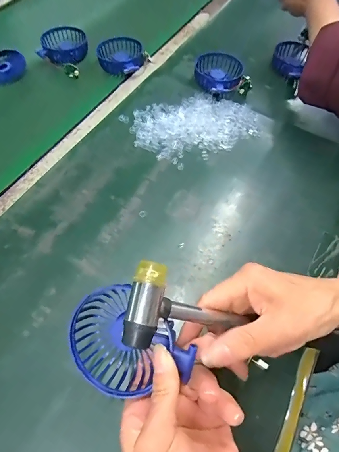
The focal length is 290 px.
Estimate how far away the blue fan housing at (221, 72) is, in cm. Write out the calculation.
Edges: (193, 71), (243, 71)
Physical span ≈ 9.3 cm
Span in the image = 243 - 193 = 50 px
Depth = focal length × physical span / span in the image = 290 × 9.3 / 50 = 53.9 cm
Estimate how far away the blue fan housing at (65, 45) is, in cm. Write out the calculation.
Edges: (36, 51), (87, 51)
Physical span ≈ 10.3 cm
Span in the image = 87 - 36 = 51 px
Depth = focal length × physical span / span in the image = 290 × 10.3 / 51 = 58.6 cm
